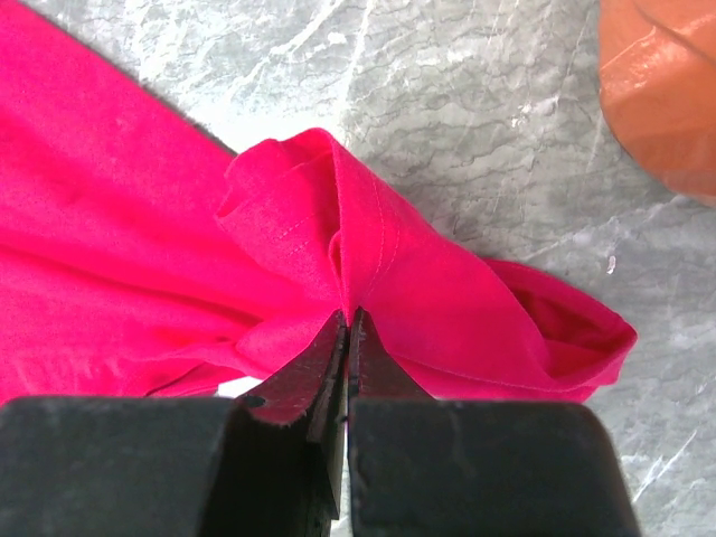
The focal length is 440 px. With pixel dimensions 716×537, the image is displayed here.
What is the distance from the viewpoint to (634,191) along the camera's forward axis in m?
0.21

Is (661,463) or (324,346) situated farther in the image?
(661,463)

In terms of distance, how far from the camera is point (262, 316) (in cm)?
24.2

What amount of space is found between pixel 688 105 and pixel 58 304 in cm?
31.3

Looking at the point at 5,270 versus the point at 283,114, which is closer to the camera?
the point at 283,114

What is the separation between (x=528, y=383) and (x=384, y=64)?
16.1 centimetres

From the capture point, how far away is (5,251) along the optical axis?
254 millimetres

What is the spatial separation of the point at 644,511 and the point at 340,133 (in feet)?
0.85

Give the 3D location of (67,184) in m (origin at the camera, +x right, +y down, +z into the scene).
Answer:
(-0.166, -0.046, 0.242)

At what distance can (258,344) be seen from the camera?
22.5 centimetres

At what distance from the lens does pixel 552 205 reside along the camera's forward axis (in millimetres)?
215

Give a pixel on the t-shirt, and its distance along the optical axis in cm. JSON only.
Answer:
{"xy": [448, 291], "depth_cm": 16.7}

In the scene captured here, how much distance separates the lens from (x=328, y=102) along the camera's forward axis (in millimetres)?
221

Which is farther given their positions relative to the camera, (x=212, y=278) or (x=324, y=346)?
(x=212, y=278)

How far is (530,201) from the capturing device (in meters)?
0.22

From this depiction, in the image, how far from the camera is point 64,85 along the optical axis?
0.764 ft

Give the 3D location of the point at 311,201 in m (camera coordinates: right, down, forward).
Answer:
(-0.019, -0.022, 0.150)

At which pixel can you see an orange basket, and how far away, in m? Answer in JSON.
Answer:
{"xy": [660, 100], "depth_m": 0.139}

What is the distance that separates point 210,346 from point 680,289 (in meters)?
0.24
